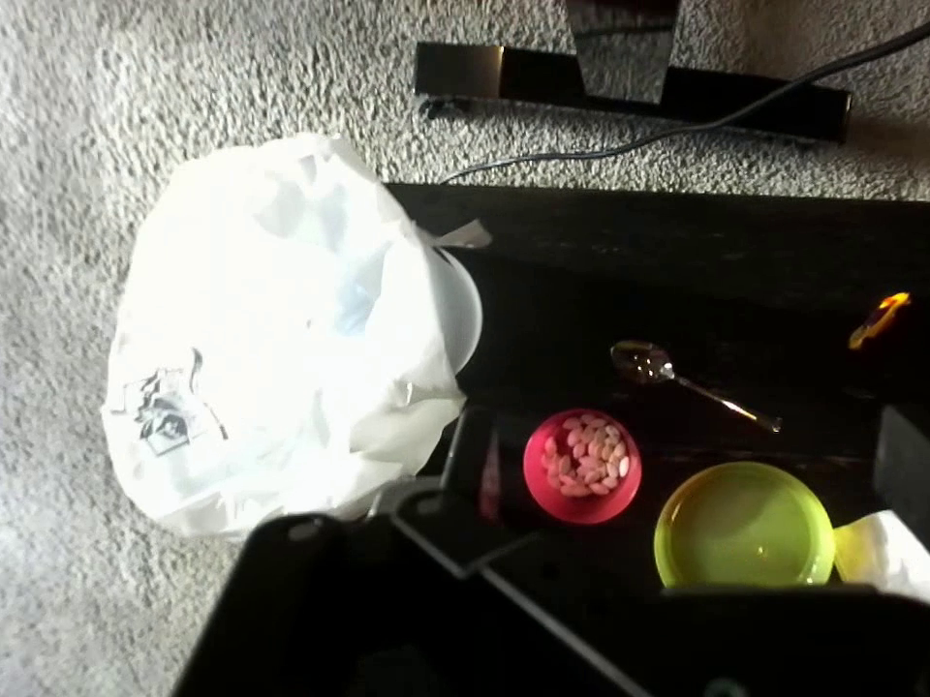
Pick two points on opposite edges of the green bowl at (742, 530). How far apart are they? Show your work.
True size ≈ 18.0 cm
Edge pixels: (657, 525), (829, 523)
Apparent size = √((829 − 657)² + (525 − 523)²) = 172 px
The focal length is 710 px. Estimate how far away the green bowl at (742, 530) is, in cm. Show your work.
Depth = focal length × true size ÷ apparent size = 710 × 18.0 ÷ 172 = 74.3 cm
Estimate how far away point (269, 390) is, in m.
0.499
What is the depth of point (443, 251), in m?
0.744
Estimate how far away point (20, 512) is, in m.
1.365
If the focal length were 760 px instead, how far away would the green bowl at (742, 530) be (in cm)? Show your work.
Depth = focal length × true size ÷ apparent size = 760 × 18.0 ÷ 172 = 79.5 cm
